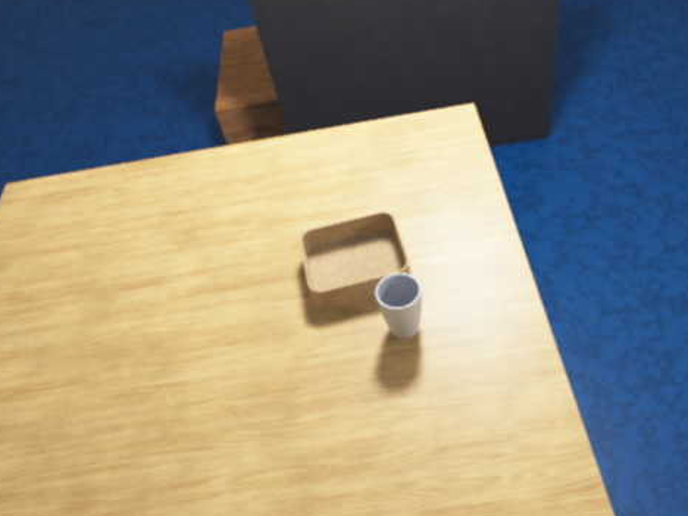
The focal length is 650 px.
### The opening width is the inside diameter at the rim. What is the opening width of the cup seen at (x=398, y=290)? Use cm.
About 4.9 cm.

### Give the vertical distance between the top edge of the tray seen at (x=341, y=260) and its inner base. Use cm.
About 3.3 cm.

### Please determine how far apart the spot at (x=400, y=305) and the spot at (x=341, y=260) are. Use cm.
About 12.7 cm.

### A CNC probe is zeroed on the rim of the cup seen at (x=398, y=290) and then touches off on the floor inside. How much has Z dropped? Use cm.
About 6.9 cm.

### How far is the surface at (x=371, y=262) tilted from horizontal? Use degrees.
About 0 deg.

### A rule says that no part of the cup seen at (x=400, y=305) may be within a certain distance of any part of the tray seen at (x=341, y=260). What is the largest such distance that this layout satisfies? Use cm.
About 3.3 cm.

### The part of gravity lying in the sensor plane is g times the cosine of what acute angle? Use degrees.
About 47 deg.

